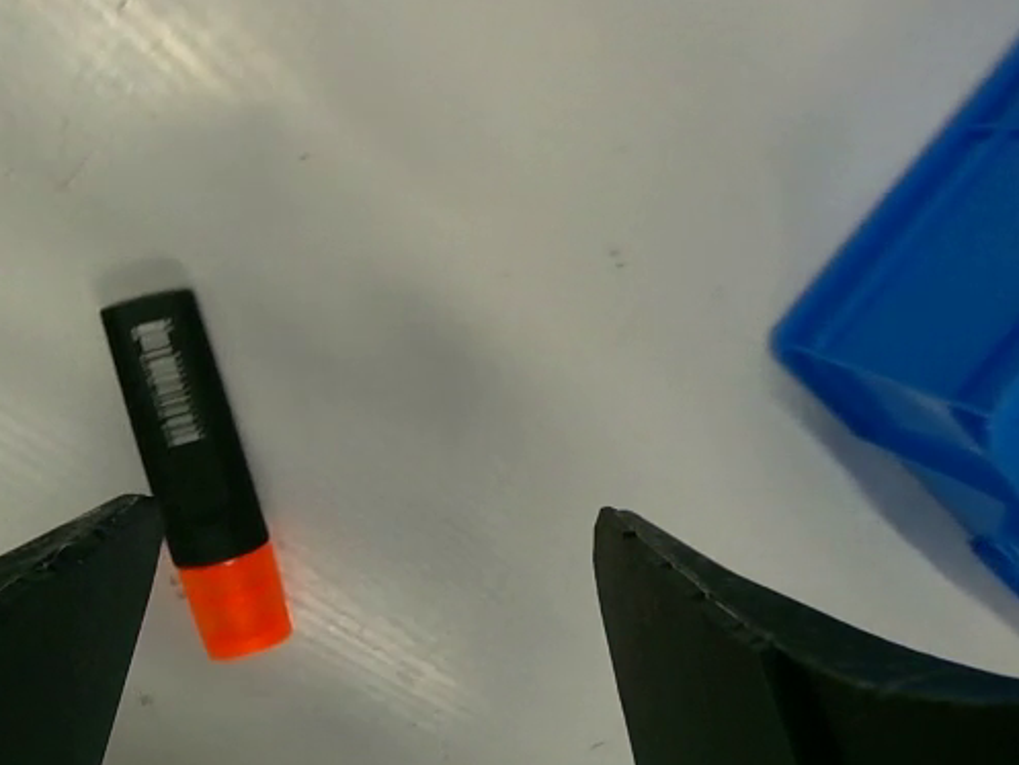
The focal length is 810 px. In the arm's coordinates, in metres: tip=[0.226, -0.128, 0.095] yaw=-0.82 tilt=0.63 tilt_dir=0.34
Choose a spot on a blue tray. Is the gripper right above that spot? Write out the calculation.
Blue tray: pixel (925, 335)
Going straight down, the gripper lands at: (301, 400)
Gap right in the image ≈ 0.157 m
Gap up in the image ≈ 0.022 m
Image right, in the arm's axes = (cos(yaw), sin(yaw)) = (cos(-0.82), sin(-0.82)) = (0.682, -0.731)
Image up, in the arm's axes = (-sin(yaw), cos(yaw)) = (0.731, 0.682)
Move = gap right · image right + gap up · image up = 0.157 · (0.682, -0.731) + 0.022 · (0.731, 0.682) = (0.123, -0.100) m
New position = tip + move = (0.226, -0.128) + (0.123, -0.100) = (0.349, -0.228) m
Distance to move = √(0.123² + (-0.100)²) = 0.159 m
Lined up (within 0.02 m)? 0.159 ≥ 0.02, so no
